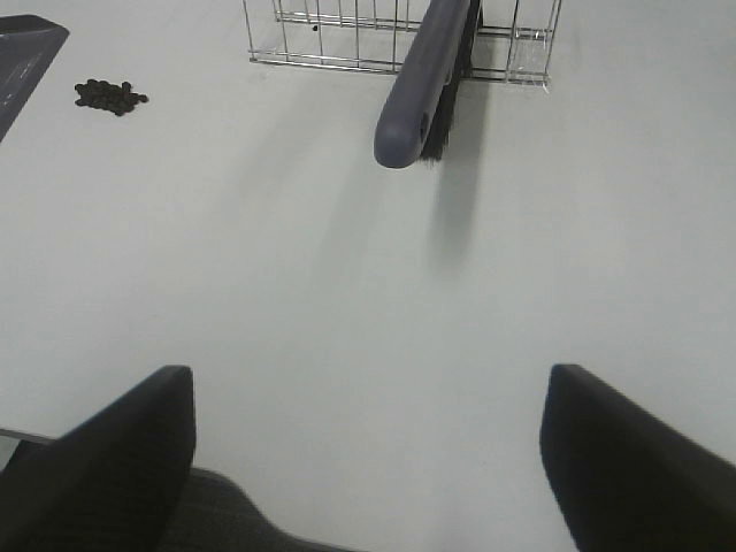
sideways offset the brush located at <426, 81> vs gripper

4 cm to the right.

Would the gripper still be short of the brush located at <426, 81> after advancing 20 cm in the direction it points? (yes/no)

Yes

